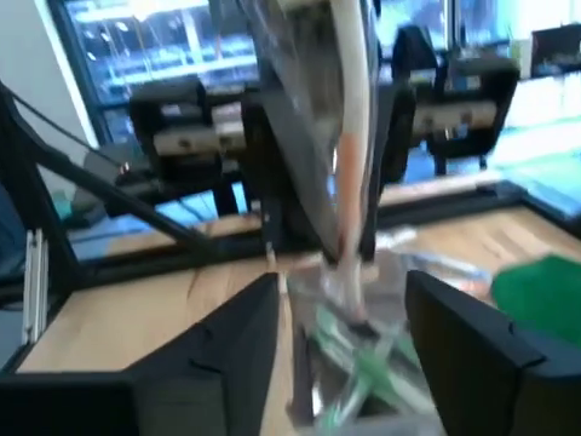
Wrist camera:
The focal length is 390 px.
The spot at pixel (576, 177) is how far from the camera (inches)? Approximately 109.5 in
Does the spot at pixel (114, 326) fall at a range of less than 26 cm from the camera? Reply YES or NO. NO
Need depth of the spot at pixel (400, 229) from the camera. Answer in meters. Approximately 0.608 m
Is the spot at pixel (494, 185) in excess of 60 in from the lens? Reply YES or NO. NO
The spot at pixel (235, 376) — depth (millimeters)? Approximately 64 mm
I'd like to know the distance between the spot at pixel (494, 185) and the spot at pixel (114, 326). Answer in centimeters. Approximately 63.9 cm
